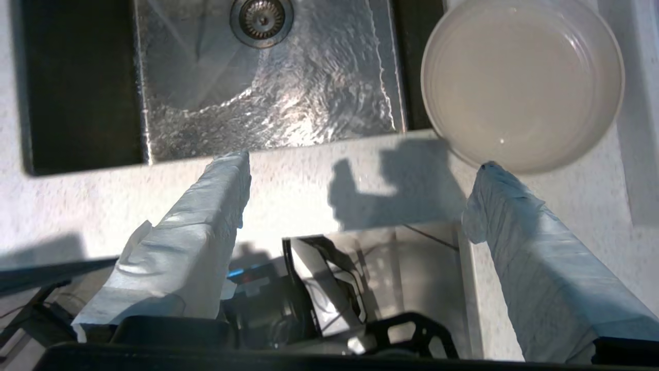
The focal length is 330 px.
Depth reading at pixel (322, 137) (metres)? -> 0.575 m
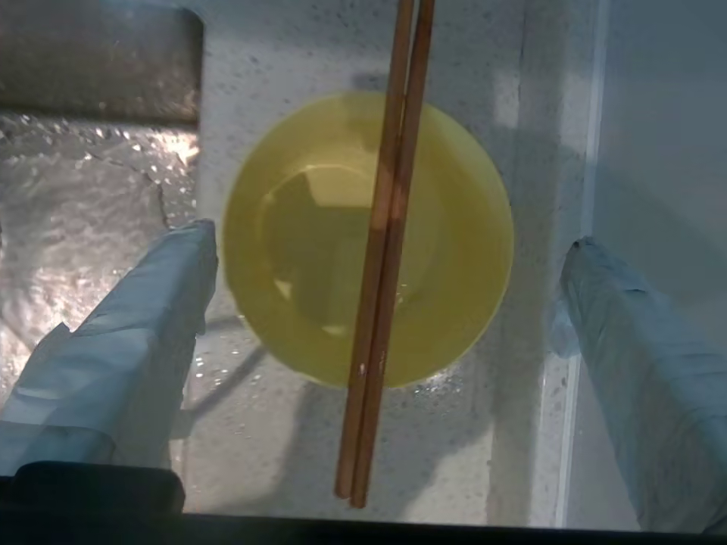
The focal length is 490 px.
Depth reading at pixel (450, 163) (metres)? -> 0.225 m
